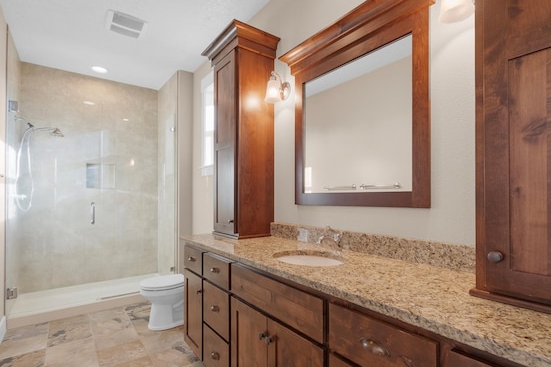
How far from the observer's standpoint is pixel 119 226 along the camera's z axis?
158 inches

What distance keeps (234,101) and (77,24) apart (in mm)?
1715

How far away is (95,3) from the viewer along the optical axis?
2.41 m

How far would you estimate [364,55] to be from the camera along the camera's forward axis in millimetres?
1576

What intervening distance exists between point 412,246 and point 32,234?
411 cm

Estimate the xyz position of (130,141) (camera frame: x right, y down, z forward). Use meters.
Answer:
(-1.98, -0.57, 4.13)

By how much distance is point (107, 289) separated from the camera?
358 centimetres

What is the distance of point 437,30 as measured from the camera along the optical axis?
125cm

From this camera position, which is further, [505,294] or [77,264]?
[77,264]

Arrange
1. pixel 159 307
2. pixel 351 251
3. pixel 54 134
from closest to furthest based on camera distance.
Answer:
pixel 351 251 → pixel 159 307 → pixel 54 134

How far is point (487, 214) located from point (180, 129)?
337cm

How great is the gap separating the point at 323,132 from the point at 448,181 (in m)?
0.83

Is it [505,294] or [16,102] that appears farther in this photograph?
[16,102]

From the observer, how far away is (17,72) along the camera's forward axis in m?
3.30

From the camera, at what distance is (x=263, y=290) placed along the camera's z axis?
131 centimetres

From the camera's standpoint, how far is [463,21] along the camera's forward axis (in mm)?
1162

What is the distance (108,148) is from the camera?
13.0ft

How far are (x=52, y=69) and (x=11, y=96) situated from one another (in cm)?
87

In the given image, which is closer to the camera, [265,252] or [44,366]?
[265,252]

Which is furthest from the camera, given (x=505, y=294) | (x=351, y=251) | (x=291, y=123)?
(x=291, y=123)

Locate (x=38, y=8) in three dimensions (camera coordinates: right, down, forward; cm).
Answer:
(-189, -140, 248)

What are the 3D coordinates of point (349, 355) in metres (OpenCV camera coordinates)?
(0.24, 0.55, 0.90)

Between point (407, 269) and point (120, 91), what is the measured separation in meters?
4.21
